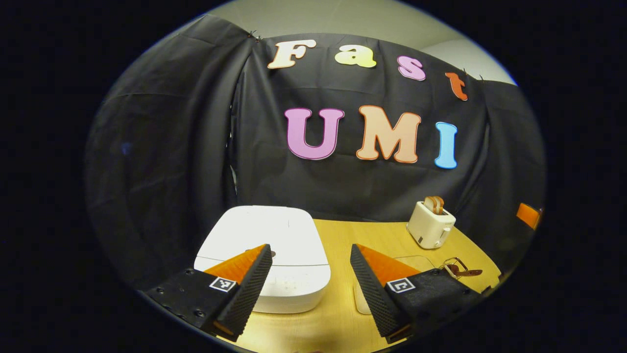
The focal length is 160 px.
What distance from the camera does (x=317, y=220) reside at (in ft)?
2.254

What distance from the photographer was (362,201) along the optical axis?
2.510 feet

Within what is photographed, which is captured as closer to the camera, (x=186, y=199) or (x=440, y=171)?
(x=186, y=199)

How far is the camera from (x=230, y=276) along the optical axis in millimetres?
76

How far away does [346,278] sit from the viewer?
33.9 centimetres

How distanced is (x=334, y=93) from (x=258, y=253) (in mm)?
756

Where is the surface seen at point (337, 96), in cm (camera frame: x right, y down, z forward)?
(11.2, -44.1, 63.5)

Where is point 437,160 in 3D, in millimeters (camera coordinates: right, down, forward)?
(629, -114, 610)

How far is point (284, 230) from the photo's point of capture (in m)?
0.304

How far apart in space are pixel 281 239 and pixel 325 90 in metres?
0.722

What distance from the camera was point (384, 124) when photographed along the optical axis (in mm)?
628

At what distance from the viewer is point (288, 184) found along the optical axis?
777mm

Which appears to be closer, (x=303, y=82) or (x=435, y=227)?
(x=435, y=227)

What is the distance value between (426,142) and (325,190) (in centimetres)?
58.9

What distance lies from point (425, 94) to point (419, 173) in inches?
19.12

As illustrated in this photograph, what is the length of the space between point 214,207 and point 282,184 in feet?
1.280

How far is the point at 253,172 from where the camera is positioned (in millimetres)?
754

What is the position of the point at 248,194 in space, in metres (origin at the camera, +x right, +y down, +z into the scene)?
(-0.346, 0.090, 0.776)

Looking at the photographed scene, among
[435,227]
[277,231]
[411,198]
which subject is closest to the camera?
[277,231]

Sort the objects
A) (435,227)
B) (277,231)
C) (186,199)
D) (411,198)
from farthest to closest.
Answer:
(411,198) → (186,199) → (435,227) → (277,231)

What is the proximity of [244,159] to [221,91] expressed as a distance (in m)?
0.431

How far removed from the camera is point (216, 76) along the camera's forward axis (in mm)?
487
